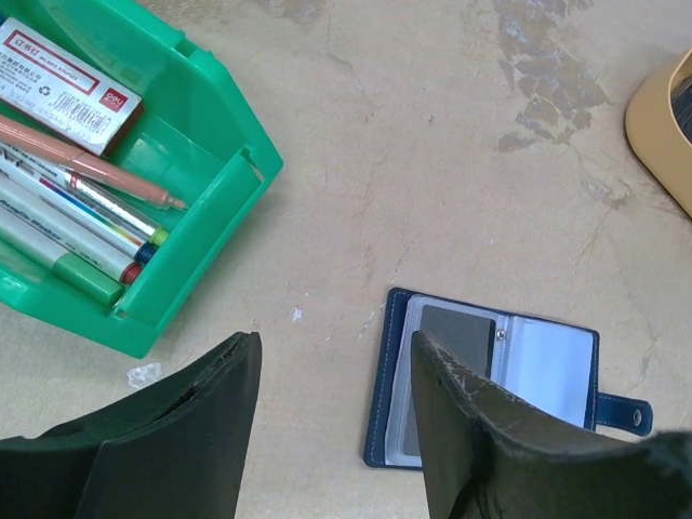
How far forward along the approach axis does the card holder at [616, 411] sit relative to the gripper's fingertips? No need to be exact. 5 cm.
how far sideways is the card holder from the tool tip
No need to be exact. Right by 17 cm.
